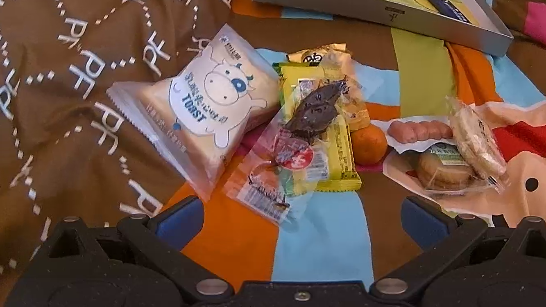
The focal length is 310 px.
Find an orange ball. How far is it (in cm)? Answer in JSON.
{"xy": [368, 141], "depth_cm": 24.6}
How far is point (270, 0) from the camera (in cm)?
33.2
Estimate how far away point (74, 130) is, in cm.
16.2
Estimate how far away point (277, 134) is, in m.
0.218
